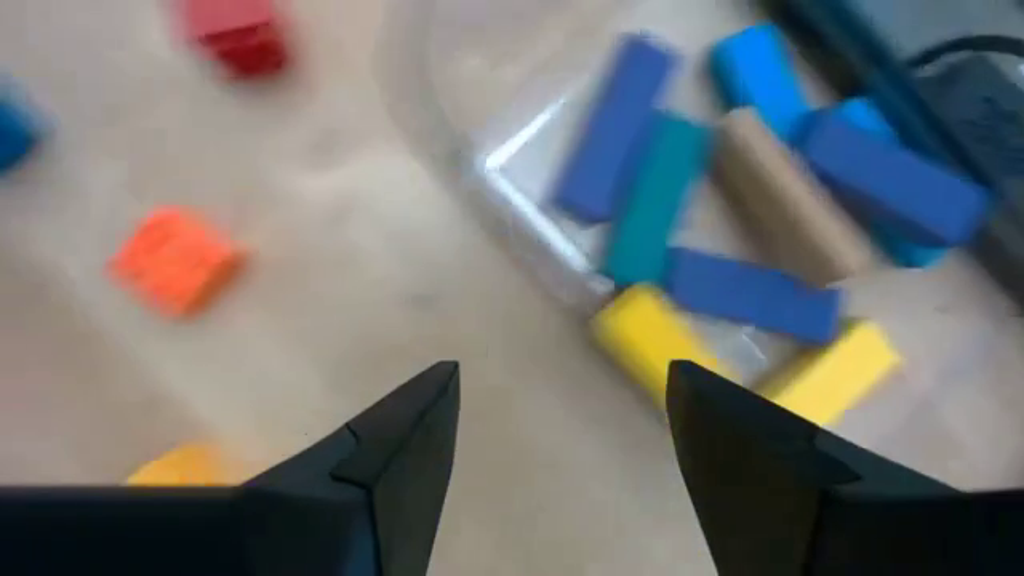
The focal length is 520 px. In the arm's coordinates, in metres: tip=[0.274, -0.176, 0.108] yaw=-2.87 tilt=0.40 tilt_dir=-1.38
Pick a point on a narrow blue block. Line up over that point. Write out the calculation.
Narrow blue block: pixel (624, 112)
Where the gripper would land: (531, 342)
Gap right in the picture ≈ 0.036 m
Gap up in the picture ≈ 0.094 m
Picture right, in the arm's axes = (cos(yaw), sin(yaw)) = (cos(-2.87), sin(-2.87)) = (-0.963, -0.268)
Picture up, in the arm's axes = (-sin(yaw), cos(yaw)) = (0.268, -0.963)
Move = gap right × picture right + gap up × picture up = 0.036 × (-0.963, -0.268) + 0.094 × (0.268, -0.963) = (-0.009, -0.100) m
Goal = tip + move = (0.274, -0.176) + (-0.009, -0.100) = (0.265, -0.276) m
Distance to move = √((-0.009)² + (-0.100)²) = 0.100 m
Lined up already (within 0.02 m)? 0.100 ≥ 0.02, so no
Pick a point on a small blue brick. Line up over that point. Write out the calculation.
Small blue brick: pixel (752, 66)
Where the gripper would land: (531, 342)
Gap right in the picture ≈ 0.091 m
Gap up in the picture ≈ 0.115 m
Picture right, in the arm's axes = (cos(yaw), sin(yaw)) = (cos(-2.87), sin(-2.87)) = (-0.963, -0.268)
Picture up, in the arm's axes = (-sin(yaw), cos(yaw)) = (0.268, -0.963)
Move = gap right × picture right + gap up × picture up = 0.091 × (-0.963, -0.268) + 0.115 × (0.268, -0.963) = (-0.057, -0.135) m
Goal = tip + move = (0.274, -0.176) + (-0.057, -0.135) = (0.217, -0.311) m
Distance to move = √((-0.057)² + (-0.135)²) = 0.147 m
Lined up already (within 0.02 m)? 0.147 ≥ 0.02, so no
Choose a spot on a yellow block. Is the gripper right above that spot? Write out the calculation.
Yellow block: pixel (829, 378)
Where the gripper would land: (531, 342)
Gap right in the picture ≈ 0.124 m
Gap up in the picture ≈ -0.014 m
Picture right, in the arm's axes = (cos(yaw), sin(yaw)) = (cos(-2.87), sin(-2.87)) = (-0.963, -0.268)
Picture up, in the arm's axes = (-sin(yaw), cos(yaw)) = (0.268, -0.963)
Move = gap right × picture right + gap up × picture up = 0.124 × (-0.963, -0.268) + (-0.014) × (0.268, -0.963) = (-0.123, -0.020) m
Goal = tip + move = (0.274, -0.176) + (-0.123, -0.020) = (0.151, -0.196) m
Distance to move = √((-0.123)² + (-0.020)²) = 0.125 m
Lined up (within 0.02 m)? 0.125 ≥ 0.02, so no
